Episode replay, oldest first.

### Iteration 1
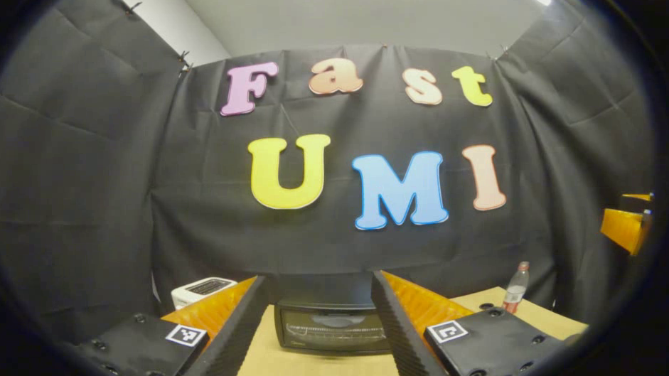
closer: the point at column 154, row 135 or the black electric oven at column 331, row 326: The black electric oven at column 331, row 326.
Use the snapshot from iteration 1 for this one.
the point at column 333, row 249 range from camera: 84 cm.

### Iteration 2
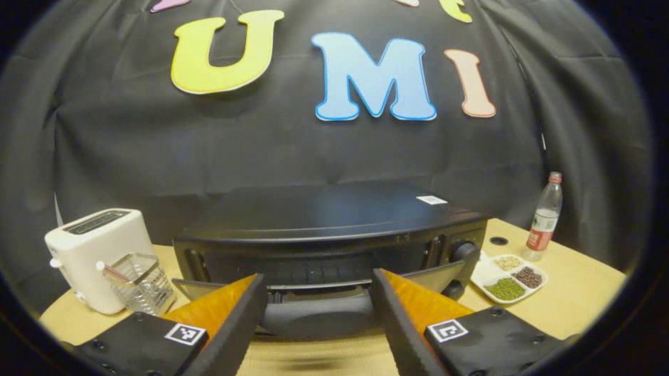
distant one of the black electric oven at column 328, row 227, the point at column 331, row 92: The point at column 331, row 92.
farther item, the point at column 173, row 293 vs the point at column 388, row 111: The point at column 388, row 111.
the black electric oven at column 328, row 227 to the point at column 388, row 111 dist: 49 cm.
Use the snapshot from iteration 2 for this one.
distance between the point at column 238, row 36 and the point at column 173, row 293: 76 cm.

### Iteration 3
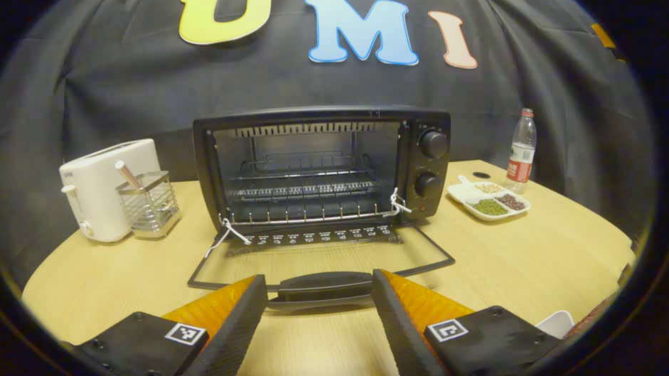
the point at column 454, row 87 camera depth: 67 cm.

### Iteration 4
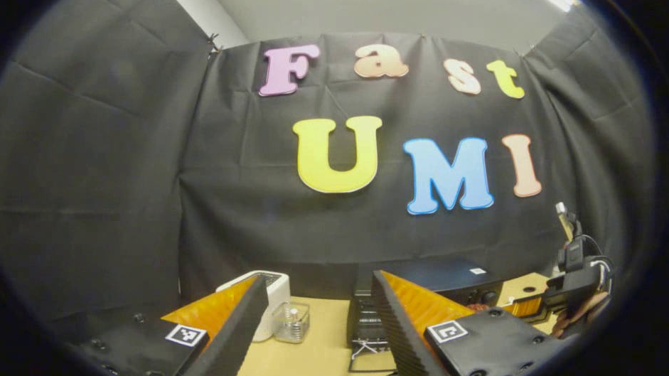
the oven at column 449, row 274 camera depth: 50 cm.
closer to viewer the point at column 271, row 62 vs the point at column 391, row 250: The point at column 391, row 250.
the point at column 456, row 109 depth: 86 cm.
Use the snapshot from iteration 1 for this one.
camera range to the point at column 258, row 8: 166 cm.
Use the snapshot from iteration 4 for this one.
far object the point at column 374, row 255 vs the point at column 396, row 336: The point at column 374, row 255.

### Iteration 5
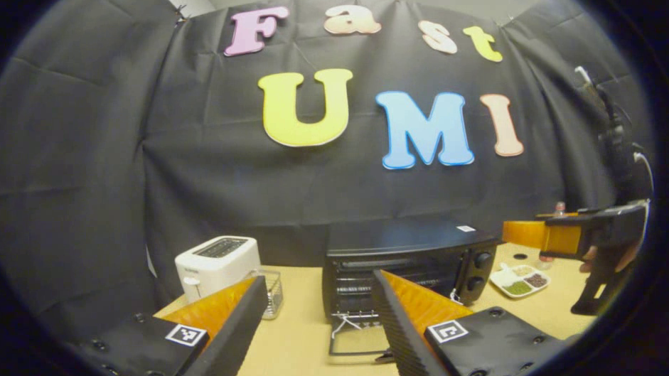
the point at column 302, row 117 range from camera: 77 cm.
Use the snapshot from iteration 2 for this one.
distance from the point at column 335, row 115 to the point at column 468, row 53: 66 cm.

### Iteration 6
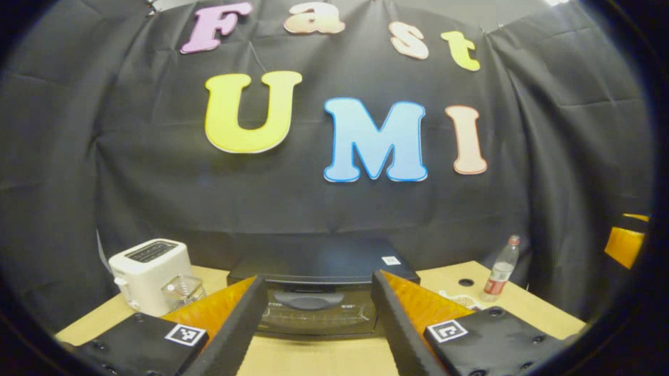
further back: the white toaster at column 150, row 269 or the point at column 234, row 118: The point at column 234, row 118.
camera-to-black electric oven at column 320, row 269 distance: 41 cm.
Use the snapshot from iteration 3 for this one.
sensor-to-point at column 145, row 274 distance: 23 cm.
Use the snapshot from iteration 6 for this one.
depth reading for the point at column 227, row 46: 68 cm.
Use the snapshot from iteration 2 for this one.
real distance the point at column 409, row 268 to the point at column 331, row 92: 51 cm.
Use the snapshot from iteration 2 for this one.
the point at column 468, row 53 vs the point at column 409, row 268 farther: The point at column 468, row 53.
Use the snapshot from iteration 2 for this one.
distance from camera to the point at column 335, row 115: 57 cm.
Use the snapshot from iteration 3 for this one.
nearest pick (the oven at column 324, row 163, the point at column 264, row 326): The point at column 264, row 326.
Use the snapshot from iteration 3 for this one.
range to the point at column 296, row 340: 17 cm.
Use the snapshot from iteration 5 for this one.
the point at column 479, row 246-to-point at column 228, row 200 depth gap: 36 cm.
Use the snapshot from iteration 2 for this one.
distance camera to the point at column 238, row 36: 48 cm.
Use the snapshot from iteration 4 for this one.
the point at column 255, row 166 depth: 87 cm.
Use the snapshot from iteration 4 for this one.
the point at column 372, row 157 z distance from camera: 85 cm.
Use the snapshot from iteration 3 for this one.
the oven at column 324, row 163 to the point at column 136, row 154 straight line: 45 cm.
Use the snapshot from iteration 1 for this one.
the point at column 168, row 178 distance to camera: 86 cm.
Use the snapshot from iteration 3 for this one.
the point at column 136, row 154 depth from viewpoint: 33 cm.
